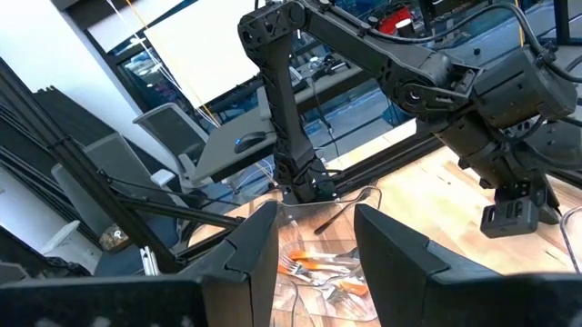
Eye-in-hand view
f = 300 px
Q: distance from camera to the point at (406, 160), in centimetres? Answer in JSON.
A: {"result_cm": 64.6}
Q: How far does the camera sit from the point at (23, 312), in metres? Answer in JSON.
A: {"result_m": 0.035}
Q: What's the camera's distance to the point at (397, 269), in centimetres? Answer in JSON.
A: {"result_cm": 7.4}
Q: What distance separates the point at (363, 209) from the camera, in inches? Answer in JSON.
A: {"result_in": 3.9}
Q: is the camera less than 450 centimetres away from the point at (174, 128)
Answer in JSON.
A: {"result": true}
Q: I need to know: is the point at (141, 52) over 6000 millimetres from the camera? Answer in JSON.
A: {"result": false}
